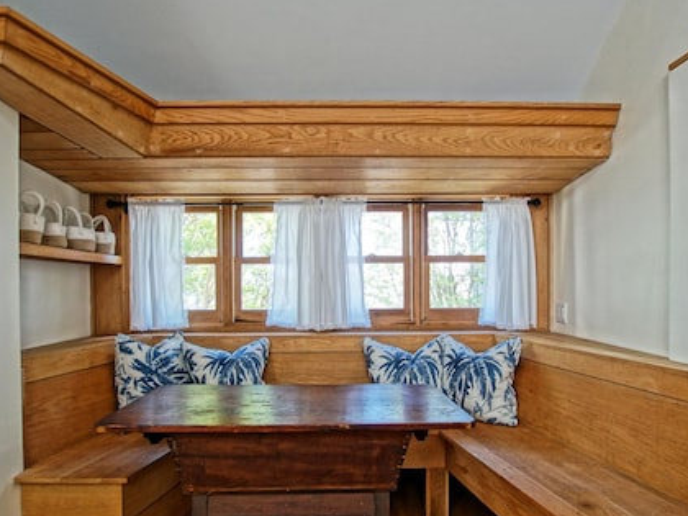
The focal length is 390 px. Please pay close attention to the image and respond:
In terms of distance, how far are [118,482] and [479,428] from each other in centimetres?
174

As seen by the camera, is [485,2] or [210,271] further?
[210,271]

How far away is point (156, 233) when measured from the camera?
2.59m

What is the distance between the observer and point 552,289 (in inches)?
104

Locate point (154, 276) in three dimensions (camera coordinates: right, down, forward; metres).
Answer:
(-1.25, 0.13, 2.55)

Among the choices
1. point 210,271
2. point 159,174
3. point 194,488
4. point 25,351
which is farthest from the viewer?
point 210,271

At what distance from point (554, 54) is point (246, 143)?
67.0 inches

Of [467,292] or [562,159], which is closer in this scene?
[562,159]

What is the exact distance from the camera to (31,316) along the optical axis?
2037mm

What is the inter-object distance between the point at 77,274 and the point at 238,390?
1.47 metres

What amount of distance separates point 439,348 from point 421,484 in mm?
916

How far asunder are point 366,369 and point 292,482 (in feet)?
3.54

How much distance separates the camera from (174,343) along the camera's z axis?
88.4 inches

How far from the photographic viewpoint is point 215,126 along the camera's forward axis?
1956 mm

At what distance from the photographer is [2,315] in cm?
150

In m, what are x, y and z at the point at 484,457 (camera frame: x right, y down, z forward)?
(0.64, 0.92, 1.71)

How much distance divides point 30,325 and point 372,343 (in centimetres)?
189

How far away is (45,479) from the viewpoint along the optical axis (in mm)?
1487

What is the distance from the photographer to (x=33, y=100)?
5.06ft

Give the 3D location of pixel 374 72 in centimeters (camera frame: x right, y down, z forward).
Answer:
(16, -99, 222)

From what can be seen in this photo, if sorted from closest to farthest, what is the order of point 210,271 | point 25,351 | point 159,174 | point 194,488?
point 194,488 < point 25,351 < point 159,174 < point 210,271

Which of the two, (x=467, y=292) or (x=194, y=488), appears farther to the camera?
(x=467, y=292)

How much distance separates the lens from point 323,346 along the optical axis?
7.97 feet
